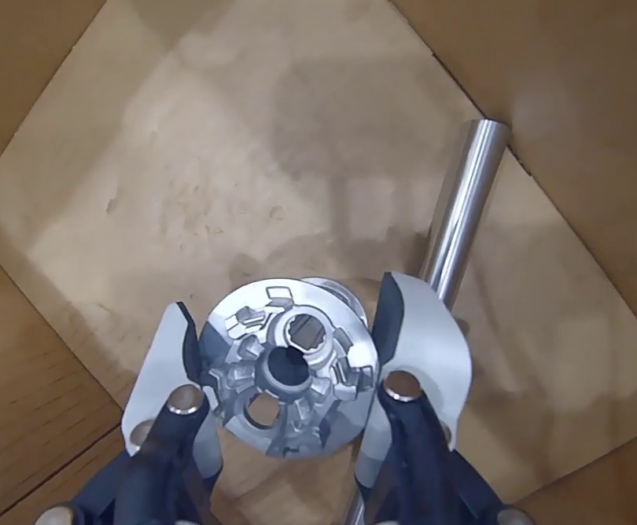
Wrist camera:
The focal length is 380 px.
Operator: Which one's further back, the surface at (41, 291) or the rod at (467, 203)?
Robot: The more distant is the surface at (41, 291).
Operator: Give me the depth of the surface at (592, 435). (in metres)
Robot: Around 0.155 metres.
Operator: Distance of the flanged hub at (291, 372) from the lens (metres)?
Robot: Approximately 0.109 metres.
Operator: The surface at (162, 6) vs the surface at (431, 20), which is nearer the lens?
Robot: The nearer one is the surface at (431, 20).
Operator: I need to know if the surface at (530, 265) is closer than 0.063 metres to the camera. (yes/no)
Robot: no
Operator: the surface at (252, 102) further than 0.071 metres from cam
(yes/no)
Robot: yes
Operator: Need depth of the surface at (225, 242) from the camera. (in metres)
Robot: It's 0.170 metres away.
